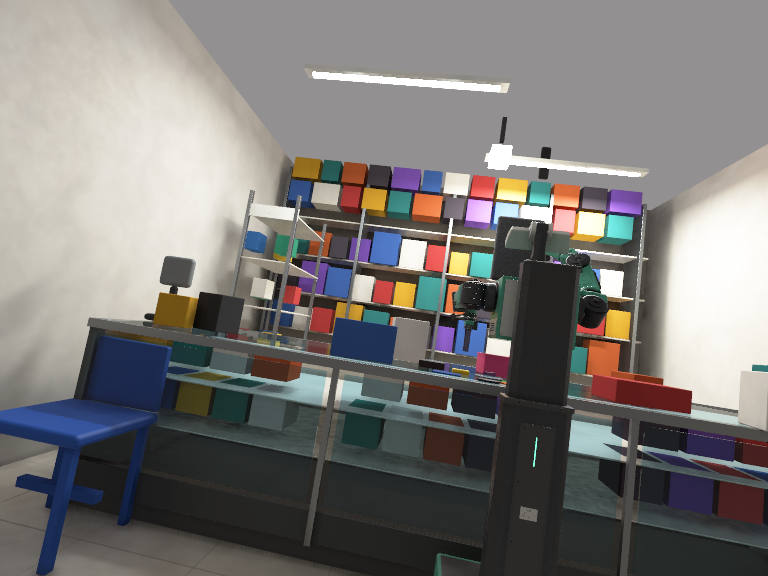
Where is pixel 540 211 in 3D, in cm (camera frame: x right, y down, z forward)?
(179.3, -87.7, 449.2)

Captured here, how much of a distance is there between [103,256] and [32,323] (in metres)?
0.564

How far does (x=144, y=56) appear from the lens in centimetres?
260.9

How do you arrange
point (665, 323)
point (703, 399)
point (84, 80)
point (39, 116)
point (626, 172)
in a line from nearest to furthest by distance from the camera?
point (39, 116)
point (84, 80)
point (703, 399)
point (626, 172)
point (665, 323)

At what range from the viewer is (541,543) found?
1.068 m

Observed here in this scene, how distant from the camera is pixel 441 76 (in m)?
2.978

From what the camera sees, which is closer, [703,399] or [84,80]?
[84,80]

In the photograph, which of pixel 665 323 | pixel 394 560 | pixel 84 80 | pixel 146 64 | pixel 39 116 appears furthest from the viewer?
pixel 665 323

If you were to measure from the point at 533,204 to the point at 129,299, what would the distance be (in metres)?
4.106

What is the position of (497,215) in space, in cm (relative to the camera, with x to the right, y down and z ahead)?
(131.4, -83.9, 454.0)

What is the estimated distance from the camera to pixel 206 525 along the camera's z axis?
5.654 ft

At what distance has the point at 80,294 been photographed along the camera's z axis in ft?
7.828

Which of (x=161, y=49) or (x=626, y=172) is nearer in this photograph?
(x=161, y=49)

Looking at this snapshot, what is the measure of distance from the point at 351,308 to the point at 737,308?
3652 mm

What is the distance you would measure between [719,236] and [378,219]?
3.540 metres

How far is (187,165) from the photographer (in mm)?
3188

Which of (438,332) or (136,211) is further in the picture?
(438,332)

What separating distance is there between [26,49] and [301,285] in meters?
3.136

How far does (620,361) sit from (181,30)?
5197 mm

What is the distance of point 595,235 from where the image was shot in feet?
14.416

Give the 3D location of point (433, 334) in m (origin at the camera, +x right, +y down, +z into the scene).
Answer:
(0.567, 0.533, 4.494)

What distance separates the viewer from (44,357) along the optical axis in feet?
7.270

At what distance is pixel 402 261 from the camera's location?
182.62 inches
